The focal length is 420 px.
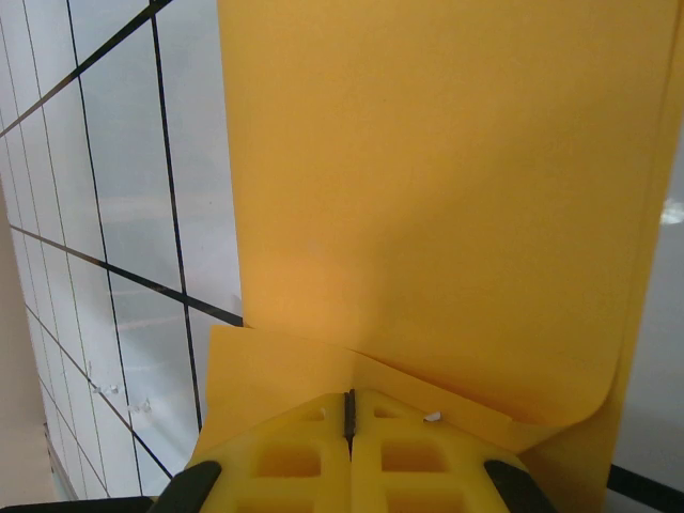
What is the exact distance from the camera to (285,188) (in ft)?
0.335

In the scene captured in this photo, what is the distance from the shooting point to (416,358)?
8.2 cm

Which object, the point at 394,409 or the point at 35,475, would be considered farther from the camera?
the point at 35,475

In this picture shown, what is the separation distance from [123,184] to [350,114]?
145 mm

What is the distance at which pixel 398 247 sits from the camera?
8.0 cm

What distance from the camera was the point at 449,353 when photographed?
0.249ft

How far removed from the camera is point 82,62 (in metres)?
0.203

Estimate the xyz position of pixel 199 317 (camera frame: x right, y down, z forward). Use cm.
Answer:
(-5.1, 2.1, 15.2)

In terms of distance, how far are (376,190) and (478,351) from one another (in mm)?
35

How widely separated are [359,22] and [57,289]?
371mm

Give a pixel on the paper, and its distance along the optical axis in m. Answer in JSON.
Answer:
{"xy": [449, 192], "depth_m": 0.070}

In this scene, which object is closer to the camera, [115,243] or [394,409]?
[394,409]

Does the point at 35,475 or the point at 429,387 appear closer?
the point at 429,387

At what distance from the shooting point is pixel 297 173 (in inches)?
3.85

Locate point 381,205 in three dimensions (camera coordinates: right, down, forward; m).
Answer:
(0.008, -0.011, 0.082)

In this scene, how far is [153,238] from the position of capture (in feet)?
0.565

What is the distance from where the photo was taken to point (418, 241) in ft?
0.251

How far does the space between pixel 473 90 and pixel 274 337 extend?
0.256 ft
